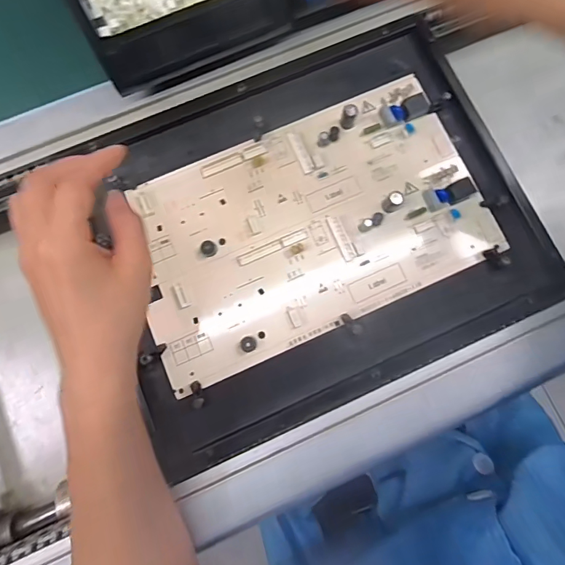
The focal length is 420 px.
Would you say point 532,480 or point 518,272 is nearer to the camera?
point 532,480

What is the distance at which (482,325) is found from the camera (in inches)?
13.35

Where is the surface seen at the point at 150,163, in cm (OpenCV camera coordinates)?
(-11.2, -10.3, 34.7)

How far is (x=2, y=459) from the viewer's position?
17.16 inches

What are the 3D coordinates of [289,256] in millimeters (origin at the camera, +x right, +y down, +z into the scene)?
(6, -23, 340)

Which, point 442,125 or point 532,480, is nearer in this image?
point 532,480

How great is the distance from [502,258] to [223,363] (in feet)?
0.77

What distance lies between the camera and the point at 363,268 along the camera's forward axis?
0.34 m

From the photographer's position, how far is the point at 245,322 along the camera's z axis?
0.34 metres

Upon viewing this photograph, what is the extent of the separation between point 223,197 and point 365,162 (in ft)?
0.41

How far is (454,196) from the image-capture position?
0.33m

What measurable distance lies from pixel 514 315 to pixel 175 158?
0.31m

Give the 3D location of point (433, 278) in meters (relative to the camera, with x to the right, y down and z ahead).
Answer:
(0.124, -0.006, 0.339)

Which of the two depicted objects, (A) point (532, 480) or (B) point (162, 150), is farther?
(B) point (162, 150)

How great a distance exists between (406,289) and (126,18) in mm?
308

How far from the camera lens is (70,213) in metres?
0.22

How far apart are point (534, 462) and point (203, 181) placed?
0.32 metres

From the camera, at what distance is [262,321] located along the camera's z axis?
0.34 meters

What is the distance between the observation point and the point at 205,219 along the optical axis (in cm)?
34.6

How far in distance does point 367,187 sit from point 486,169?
102 millimetres

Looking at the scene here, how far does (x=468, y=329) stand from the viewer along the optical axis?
340mm
